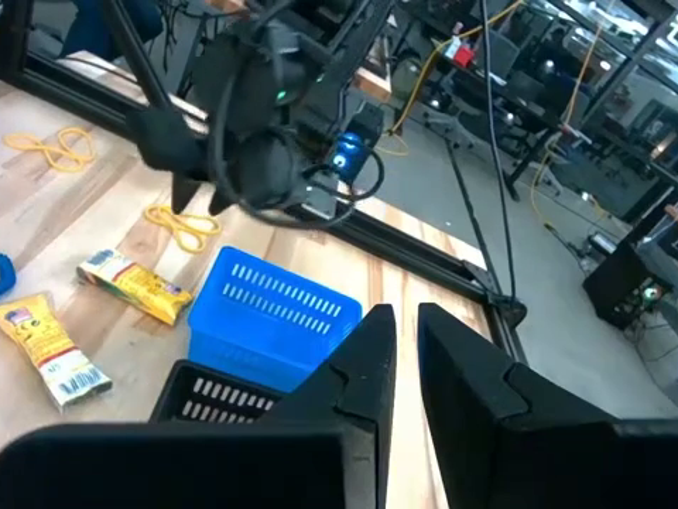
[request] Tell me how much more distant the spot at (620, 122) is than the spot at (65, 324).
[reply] 11.6 ft
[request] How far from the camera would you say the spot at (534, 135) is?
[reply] 13.8 ft
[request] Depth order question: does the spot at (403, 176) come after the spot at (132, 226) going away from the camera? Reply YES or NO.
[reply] YES
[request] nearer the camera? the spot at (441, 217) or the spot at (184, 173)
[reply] the spot at (184, 173)
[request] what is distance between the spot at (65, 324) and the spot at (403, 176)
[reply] 10.0 ft
